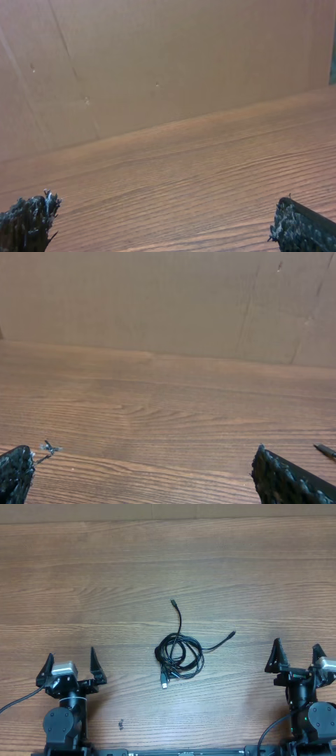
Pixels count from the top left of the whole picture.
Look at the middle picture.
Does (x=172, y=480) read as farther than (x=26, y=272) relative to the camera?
No

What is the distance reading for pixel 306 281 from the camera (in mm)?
539

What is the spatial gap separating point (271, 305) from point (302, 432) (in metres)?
0.32

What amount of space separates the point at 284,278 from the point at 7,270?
2.211 ft

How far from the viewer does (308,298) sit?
557 millimetres

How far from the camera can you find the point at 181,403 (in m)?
0.43

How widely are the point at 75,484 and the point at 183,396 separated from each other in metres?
0.25

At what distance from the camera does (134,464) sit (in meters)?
0.30

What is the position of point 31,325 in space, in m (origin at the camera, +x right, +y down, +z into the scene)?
(-0.388, -0.150, 0.608)

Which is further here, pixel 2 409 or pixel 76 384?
pixel 76 384

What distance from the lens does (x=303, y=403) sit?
1.521 feet

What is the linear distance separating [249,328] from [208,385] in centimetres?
20.9

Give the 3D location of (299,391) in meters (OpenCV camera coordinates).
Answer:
(0.274, 0.029, 0.504)

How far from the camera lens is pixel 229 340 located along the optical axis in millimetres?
609

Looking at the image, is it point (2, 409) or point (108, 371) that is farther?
point (108, 371)

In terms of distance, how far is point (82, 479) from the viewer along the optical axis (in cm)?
26.8

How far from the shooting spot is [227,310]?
574 mm
